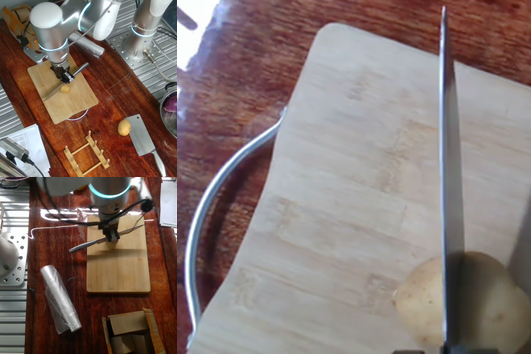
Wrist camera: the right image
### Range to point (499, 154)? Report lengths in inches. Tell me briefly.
Somewhere near 12.6 in.

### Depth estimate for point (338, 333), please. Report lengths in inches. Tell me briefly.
Around 12.6 in.

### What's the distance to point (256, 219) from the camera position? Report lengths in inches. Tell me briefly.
About 13.2 in from the camera.

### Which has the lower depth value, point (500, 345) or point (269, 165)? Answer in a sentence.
The closer one is point (500, 345).

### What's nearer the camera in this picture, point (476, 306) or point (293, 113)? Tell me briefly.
Should be point (476, 306).

